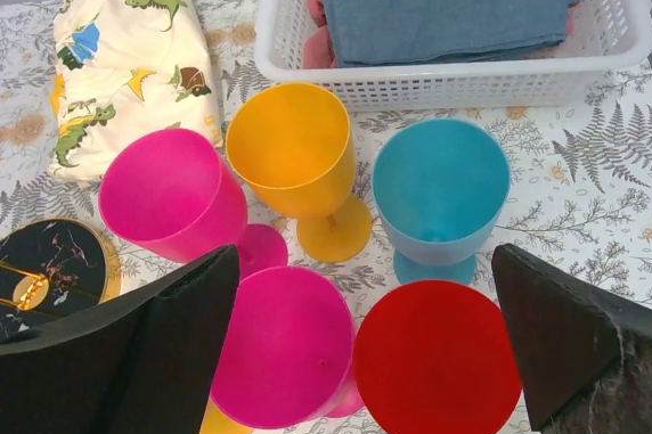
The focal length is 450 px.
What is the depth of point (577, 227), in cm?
41.0
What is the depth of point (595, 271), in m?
0.390
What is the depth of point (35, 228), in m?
0.452
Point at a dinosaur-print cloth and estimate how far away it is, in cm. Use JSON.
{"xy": [132, 79], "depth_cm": 49.6}
